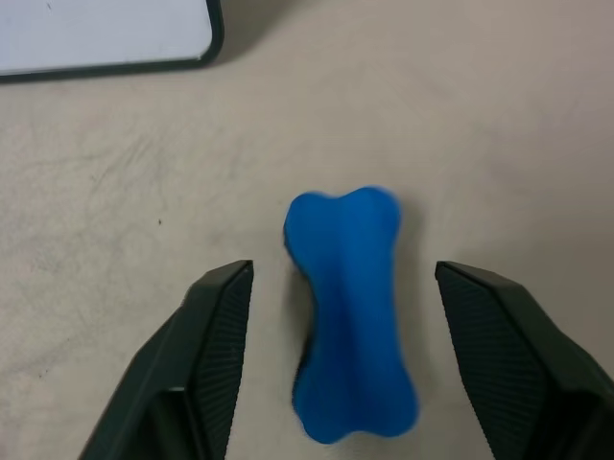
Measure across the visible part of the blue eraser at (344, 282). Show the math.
True size ≈ 6.4 cm
Endpoints: (337, 197), (357, 430)
Size in pixels = √((357 - 337)² + (430 - 197)²) = 234 px
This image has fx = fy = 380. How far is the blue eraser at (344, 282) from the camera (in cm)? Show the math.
Depth = focal length · true size / size in pixels = 380 · 6.4 / 234 = 10.4 cm
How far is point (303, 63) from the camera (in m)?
0.154
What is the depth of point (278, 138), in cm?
14.2
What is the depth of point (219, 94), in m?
0.148
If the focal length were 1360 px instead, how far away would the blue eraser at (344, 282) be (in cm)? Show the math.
Depth = focal length · true size / size in pixels = 1360 · 6.4 / 234 = 37.2 cm
